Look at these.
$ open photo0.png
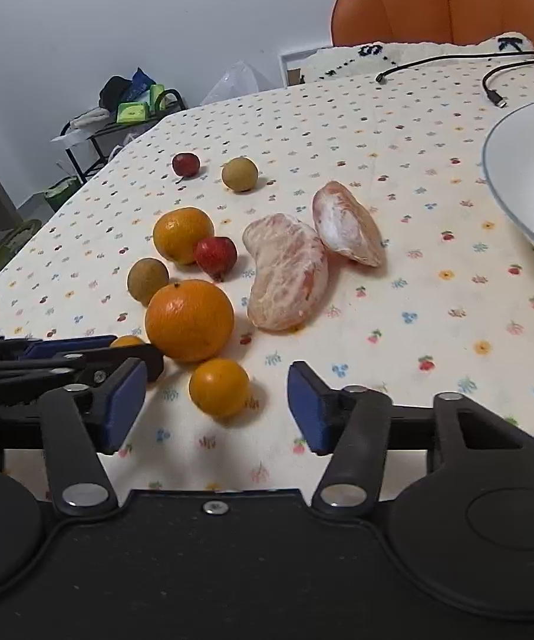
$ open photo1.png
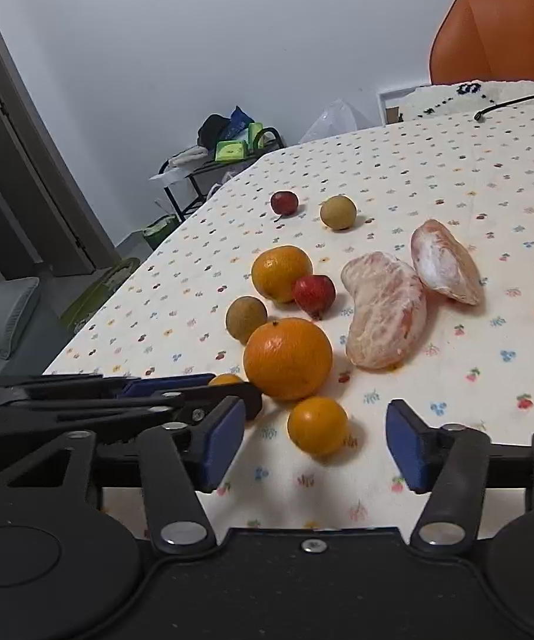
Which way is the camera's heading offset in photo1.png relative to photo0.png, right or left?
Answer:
left
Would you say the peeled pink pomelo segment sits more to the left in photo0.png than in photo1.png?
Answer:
yes
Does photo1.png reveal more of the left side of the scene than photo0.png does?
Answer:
yes
